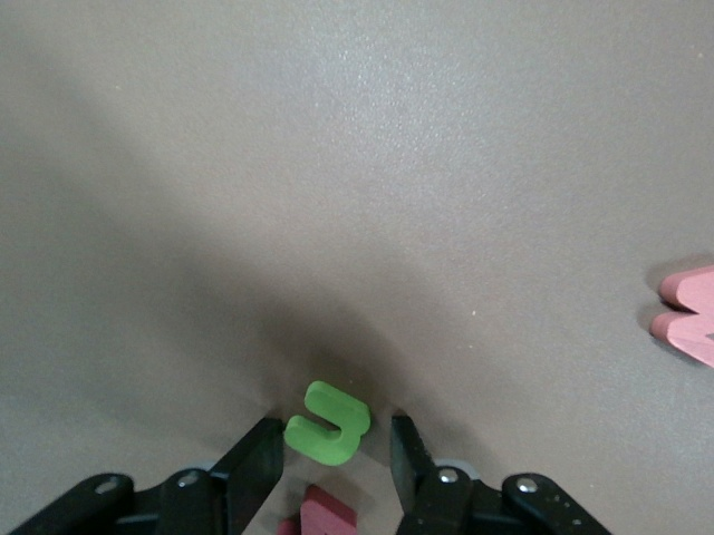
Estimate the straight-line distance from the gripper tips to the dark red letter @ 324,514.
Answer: 27 mm.
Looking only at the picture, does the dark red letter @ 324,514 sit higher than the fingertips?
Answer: Nope.
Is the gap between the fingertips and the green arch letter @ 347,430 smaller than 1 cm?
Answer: Nope.
